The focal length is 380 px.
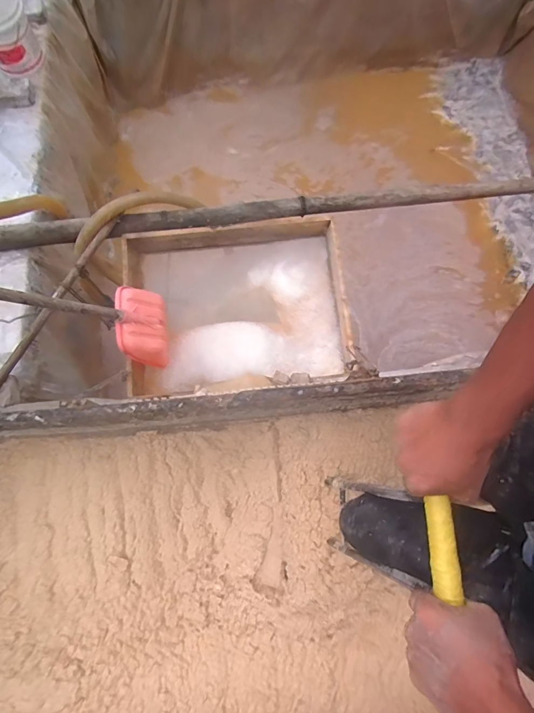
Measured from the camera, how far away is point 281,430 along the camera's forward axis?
1157mm

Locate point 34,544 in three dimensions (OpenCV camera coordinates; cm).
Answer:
(-68.0, 54.9, 112.3)

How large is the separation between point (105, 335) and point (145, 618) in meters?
1.629

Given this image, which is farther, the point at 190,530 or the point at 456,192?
the point at 456,192

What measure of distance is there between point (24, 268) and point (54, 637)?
4.855 feet

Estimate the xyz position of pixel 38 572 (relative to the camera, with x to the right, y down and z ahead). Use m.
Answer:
(-0.656, 0.620, 1.101)

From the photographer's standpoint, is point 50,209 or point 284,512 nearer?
point 284,512

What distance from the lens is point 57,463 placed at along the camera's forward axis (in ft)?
3.887

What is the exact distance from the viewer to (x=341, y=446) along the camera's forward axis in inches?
42.88

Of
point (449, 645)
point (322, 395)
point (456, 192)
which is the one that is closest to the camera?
point (449, 645)

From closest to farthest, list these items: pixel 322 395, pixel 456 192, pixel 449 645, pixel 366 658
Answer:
pixel 449 645, pixel 322 395, pixel 366 658, pixel 456 192

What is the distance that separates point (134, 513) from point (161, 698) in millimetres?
469

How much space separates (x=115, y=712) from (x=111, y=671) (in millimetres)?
95

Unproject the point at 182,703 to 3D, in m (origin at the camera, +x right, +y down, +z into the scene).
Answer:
(-0.226, 0.921, 1.021)

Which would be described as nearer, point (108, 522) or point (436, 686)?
point (436, 686)

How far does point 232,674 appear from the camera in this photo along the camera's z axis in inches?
40.54

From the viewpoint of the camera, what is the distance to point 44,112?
86.60 inches

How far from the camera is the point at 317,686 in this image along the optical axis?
101.7cm

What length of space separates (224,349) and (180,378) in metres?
0.236

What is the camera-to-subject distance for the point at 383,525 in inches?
22.98

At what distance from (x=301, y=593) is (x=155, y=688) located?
469mm

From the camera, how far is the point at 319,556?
1.014 metres

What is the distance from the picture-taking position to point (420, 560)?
530 mm
